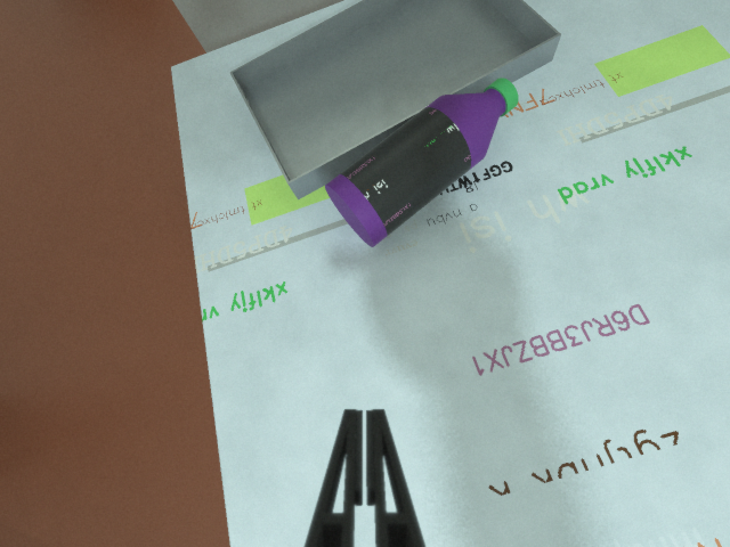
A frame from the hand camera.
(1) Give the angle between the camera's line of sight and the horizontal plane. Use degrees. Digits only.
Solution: 68
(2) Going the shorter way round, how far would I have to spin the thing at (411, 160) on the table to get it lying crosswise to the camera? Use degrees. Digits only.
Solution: 38
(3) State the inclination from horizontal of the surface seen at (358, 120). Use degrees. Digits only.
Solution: 0
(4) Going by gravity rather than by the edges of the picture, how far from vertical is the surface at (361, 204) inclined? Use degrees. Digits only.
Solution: 64
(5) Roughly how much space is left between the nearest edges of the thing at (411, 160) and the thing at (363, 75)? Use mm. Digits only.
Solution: 10
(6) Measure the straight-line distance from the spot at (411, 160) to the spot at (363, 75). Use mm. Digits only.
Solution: 184
